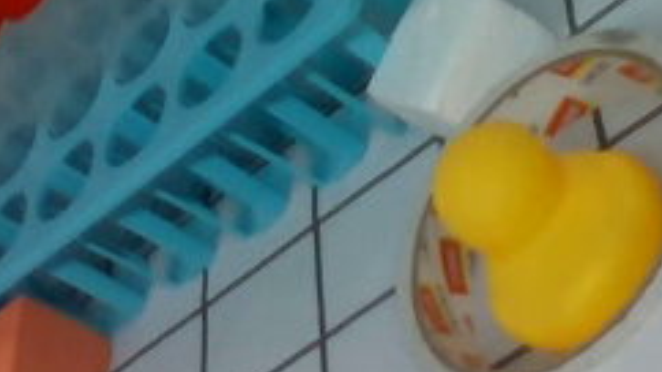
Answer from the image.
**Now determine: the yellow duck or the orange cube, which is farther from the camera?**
orange cube

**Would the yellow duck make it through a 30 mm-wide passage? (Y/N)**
N

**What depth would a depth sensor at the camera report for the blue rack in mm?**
424

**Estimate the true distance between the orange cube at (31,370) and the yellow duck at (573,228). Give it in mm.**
171

